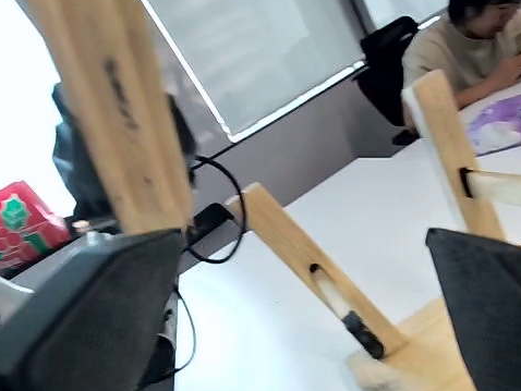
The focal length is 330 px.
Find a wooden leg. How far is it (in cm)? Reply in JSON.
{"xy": [281, 233], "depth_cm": 29.0}
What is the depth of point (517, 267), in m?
0.065
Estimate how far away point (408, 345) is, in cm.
32.6
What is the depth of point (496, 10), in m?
0.903
